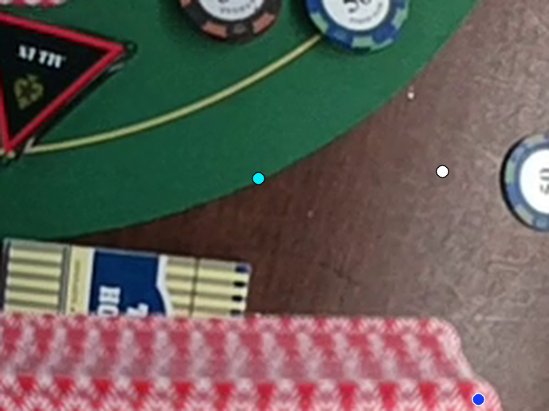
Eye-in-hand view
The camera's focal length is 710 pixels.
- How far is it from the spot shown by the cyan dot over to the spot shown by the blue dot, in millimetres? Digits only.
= 213
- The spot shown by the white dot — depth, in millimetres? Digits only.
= 281
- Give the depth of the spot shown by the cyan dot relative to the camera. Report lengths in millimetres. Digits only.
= 273
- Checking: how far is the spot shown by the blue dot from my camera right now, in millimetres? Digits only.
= 63
